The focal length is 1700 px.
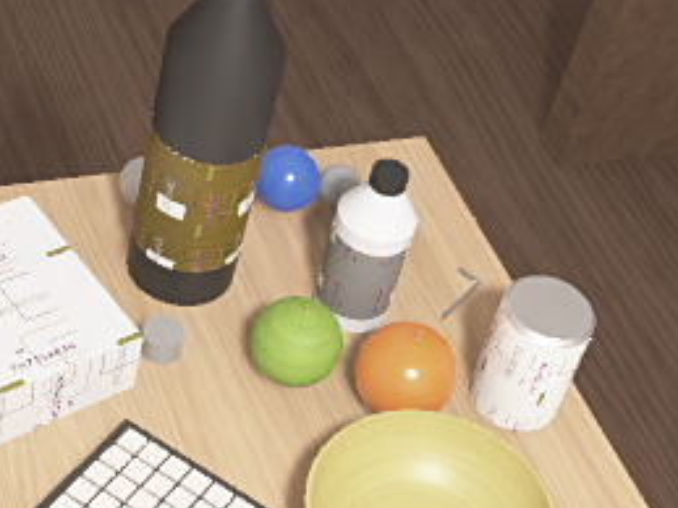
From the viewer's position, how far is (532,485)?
4.112 feet

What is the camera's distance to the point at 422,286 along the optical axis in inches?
56.79

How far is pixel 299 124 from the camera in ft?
8.455

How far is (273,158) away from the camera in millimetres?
1437

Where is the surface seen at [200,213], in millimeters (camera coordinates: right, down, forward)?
(-104, -31, 1298)

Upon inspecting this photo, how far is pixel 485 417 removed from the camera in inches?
53.05

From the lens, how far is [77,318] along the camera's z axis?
1.260 m

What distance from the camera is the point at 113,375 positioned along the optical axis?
1.274m

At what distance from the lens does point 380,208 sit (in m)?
1.310

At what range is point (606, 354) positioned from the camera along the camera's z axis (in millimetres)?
2370
